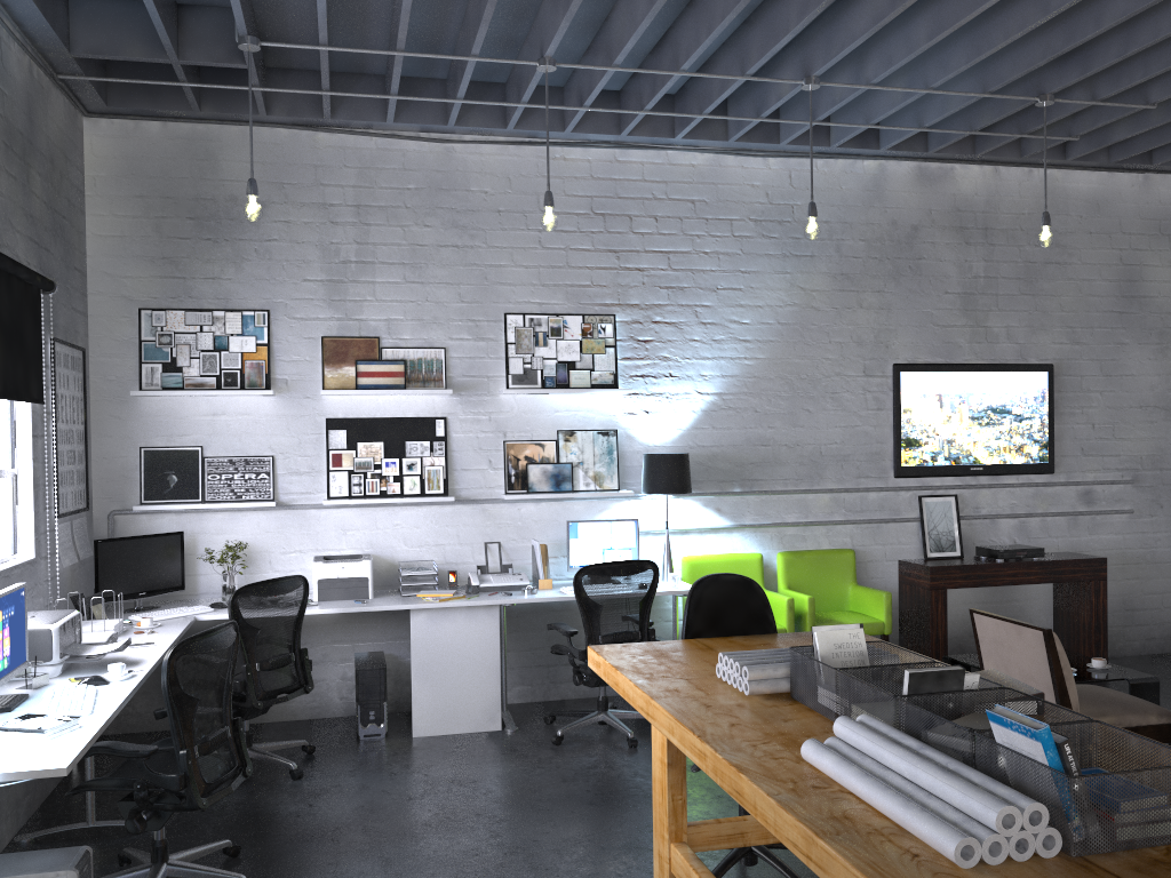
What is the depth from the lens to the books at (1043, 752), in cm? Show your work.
Edges: (985, 710), (1083, 826)
Actual size across the line of sight: about 30.3 cm
Apparent size = sqrt((1083 - 985)^2 + (826 - 710)^2) = 152 px
Focal length: about 1010 px
Depth = focal length * actual size / apparent size = 1010 * 30.3 / 152 = 201.3 cm
